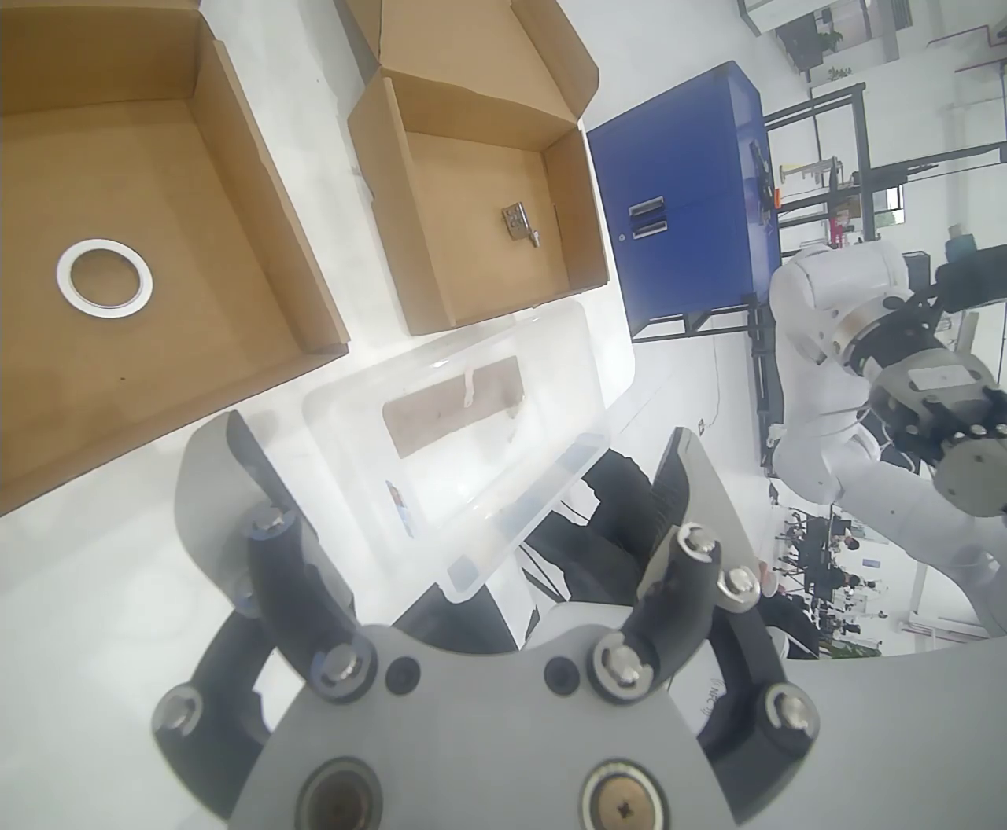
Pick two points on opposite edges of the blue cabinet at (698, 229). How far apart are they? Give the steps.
Real span ≈ 64.3 cm
Edges: (667, 90), (716, 310)
Span in the image = √((716 - 667)² + (310 - 90)²) = 225 px
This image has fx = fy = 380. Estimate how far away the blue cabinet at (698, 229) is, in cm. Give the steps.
Distance = focal length · real span / span in the image = 380 · 64.3 / 225 = 108.6 cm
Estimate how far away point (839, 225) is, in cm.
332.2
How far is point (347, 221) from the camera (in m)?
0.346
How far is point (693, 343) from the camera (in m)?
3.107
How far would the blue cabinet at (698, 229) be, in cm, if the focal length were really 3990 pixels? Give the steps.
Distance = focal length · real span / span in the image = 3990 · 64.3 / 225 = 1140.3 cm
